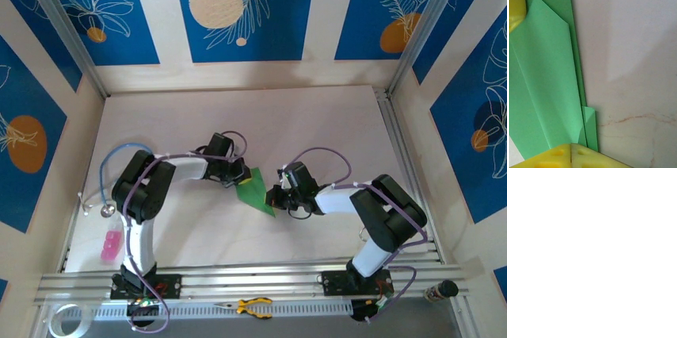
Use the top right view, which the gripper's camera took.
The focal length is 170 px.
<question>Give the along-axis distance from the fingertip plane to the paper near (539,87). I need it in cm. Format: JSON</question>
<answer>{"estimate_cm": 2.6}</answer>
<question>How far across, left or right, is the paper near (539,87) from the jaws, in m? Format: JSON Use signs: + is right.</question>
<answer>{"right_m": -0.019}</answer>
